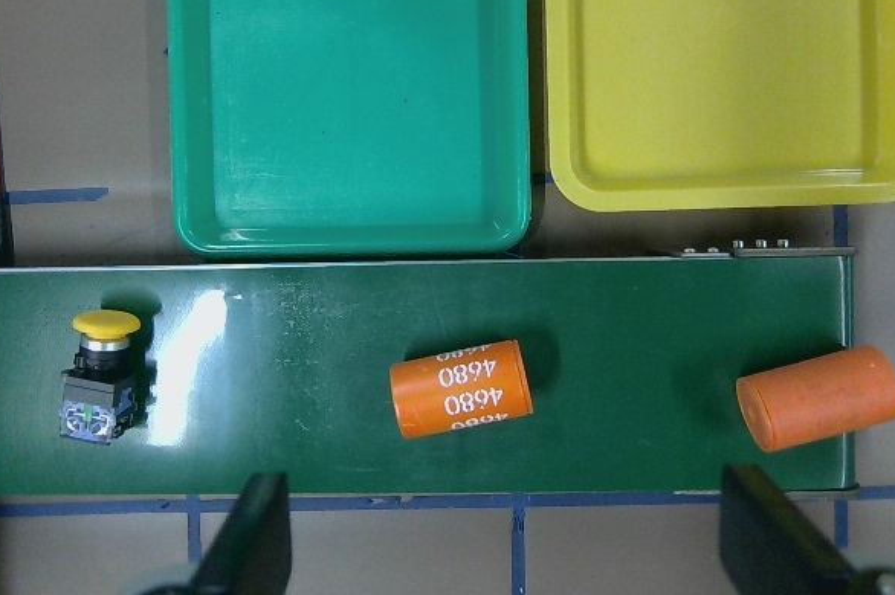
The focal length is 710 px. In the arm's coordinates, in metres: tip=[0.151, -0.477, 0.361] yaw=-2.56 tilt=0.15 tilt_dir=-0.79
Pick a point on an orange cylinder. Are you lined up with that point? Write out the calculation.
Orange cylinder: pixel (469, 388)
Going straight down, the gripper lands at: (482, 333)
Error right in the picture ≈ -0.010 m
Error up in the picture ≈ -0.031 m
Picture right, in the arm's axes = (cos(yaw), sin(yaw)) = (cos(-2.56), sin(-2.56)) = (-0.836, -0.549)
Picture up, in the arm's axes = (-sin(yaw), cos(yaw)) = (0.549, -0.836)
Move = error right × picture right + error up × picture up = -0.010 × (-0.836, -0.549) + (-0.031) × (0.549, -0.836) = (-0.009, 0.031) m
Target = tip + move = (0.151, -0.477) + (-0.009, 0.031) = (0.142, -0.446) m
Length of the move = √((-0.009)² + 0.031²) = 0.032 m
Lined up (within 0.02 m)? 0.032 ≥ 0.02, so no
